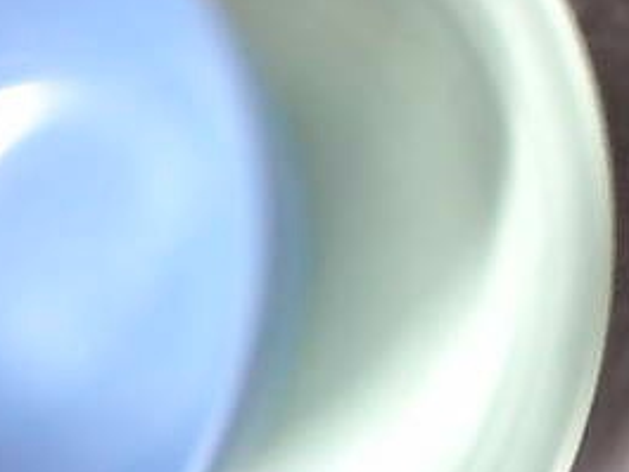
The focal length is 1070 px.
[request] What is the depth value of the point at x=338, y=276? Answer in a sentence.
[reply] The z-distance from the camera to the point at x=338, y=276 is 8.5 in.
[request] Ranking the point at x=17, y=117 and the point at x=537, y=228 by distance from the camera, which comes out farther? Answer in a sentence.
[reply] Seen from the camera, of the point at x=17, y=117 and the point at x=537, y=228 the further one is the point at x=17, y=117.
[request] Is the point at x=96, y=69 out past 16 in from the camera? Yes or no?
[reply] no
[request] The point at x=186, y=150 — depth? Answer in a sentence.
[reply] The z-distance from the camera to the point at x=186, y=150 is 8.9 in.
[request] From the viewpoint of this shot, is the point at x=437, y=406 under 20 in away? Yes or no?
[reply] yes
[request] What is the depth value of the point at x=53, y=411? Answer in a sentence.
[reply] The distance from the camera to the point at x=53, y=411 is 9.0 in.
